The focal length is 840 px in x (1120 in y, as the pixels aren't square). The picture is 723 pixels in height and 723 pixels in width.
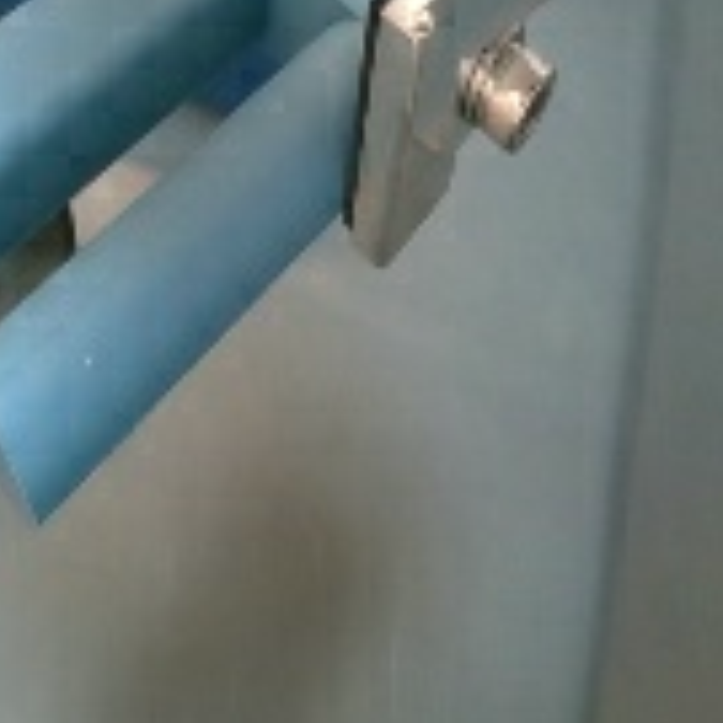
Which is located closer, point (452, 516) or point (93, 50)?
point (93, 50)

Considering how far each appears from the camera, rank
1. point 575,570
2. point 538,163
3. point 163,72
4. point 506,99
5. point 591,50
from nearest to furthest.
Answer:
point 506,99 < point 163,72 < point 575,570 < point 538,163 < point 591,50

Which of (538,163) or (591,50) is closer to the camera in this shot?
(538,163)

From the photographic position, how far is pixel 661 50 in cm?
40.5

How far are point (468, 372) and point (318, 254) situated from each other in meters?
0.066

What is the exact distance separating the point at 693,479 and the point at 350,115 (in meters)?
0.192

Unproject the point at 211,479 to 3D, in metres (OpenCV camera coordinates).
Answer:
(-0.051, 0.030, 0.286)

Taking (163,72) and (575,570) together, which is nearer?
(163,72)

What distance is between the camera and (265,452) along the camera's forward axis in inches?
11.55

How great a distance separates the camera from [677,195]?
0.351m

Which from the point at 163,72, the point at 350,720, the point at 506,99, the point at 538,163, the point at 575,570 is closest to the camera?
the point at 506,99

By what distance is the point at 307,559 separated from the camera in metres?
0.281

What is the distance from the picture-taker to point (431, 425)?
30.8 centimetres

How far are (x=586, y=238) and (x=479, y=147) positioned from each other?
0.170 ft

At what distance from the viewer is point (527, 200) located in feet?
1.168

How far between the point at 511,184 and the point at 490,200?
1.2 cm

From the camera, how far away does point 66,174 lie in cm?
13.1

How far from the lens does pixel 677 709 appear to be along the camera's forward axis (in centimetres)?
25.5

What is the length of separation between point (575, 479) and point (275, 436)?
0.104 metres

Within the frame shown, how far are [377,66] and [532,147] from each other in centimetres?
26.3

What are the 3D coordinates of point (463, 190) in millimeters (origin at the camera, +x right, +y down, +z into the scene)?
(41, -54, 354)

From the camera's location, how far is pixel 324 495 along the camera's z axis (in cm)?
29.1

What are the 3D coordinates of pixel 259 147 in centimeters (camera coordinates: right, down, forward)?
(-1.6, -2.5, 12.8)
